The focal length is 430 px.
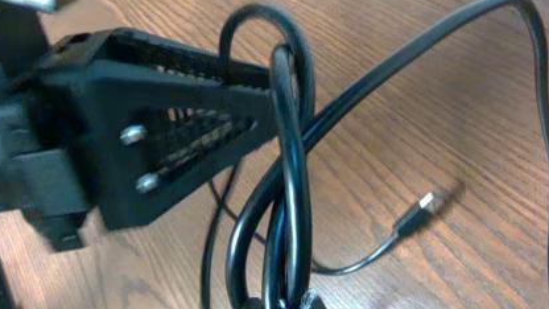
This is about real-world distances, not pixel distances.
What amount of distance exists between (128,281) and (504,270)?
0.365 metres

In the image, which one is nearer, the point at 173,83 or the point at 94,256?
the point at 173,83

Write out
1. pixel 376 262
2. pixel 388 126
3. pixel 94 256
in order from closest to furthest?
pixel 376 262, pixel 388 126, pixel 94 256

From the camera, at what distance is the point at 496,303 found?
10.88 inches

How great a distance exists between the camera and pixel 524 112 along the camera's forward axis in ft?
1.021

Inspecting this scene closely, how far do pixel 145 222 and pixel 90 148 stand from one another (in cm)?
3.7

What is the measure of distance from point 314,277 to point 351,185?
0.083m

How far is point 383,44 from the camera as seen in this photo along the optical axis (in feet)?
1.297

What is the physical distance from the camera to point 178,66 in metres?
0.203

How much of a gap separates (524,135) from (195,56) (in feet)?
0.786

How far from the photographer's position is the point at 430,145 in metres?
0.338

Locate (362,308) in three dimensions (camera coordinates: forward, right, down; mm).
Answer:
(320, 67, 117)

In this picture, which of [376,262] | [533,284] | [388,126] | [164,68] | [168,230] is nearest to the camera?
[164,68]

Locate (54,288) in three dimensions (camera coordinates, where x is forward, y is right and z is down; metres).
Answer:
(0.520, -0.275, 0.167)

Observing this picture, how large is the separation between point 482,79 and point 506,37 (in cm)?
3.8

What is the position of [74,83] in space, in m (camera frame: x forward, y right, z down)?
(0.151, -0.070, -0.025)

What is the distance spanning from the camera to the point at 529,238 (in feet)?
0.921

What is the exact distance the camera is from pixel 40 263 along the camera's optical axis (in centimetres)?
55.2

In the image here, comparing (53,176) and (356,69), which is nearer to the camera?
(53,176)

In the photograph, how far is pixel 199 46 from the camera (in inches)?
20.85

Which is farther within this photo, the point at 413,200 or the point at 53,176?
the point at 413,200

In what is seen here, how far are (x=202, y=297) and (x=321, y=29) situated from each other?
0.945ft

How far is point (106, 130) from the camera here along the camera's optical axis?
155mm
